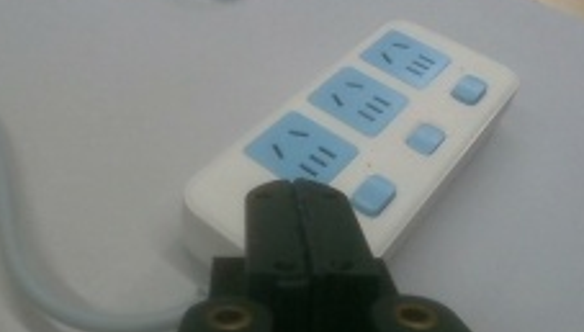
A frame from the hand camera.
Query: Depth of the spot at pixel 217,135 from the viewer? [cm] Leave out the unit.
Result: 25.9
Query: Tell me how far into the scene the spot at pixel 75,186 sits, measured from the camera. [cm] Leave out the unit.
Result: 22.7
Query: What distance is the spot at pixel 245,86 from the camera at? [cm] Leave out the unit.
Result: 28.5
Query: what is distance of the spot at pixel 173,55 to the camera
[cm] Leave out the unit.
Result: 29.3
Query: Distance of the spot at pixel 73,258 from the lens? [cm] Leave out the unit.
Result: 20.4
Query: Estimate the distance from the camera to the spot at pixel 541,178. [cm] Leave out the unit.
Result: 27.2
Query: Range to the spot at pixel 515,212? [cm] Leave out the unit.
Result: 25.5
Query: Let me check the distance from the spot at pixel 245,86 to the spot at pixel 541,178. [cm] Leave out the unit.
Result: 14.8
